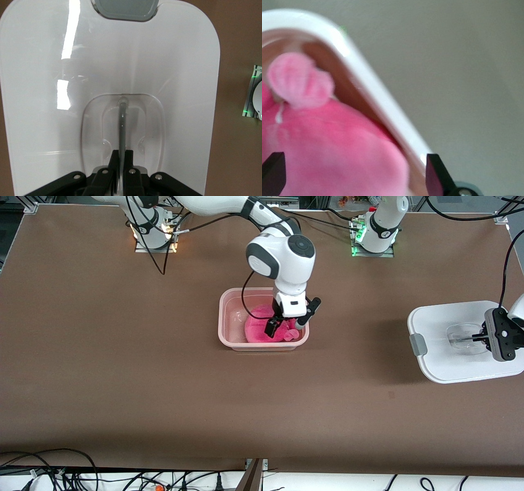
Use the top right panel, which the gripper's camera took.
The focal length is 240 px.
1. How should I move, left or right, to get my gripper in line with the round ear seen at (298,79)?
left
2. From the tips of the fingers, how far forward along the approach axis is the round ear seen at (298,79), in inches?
2 inches in the pointing direction.
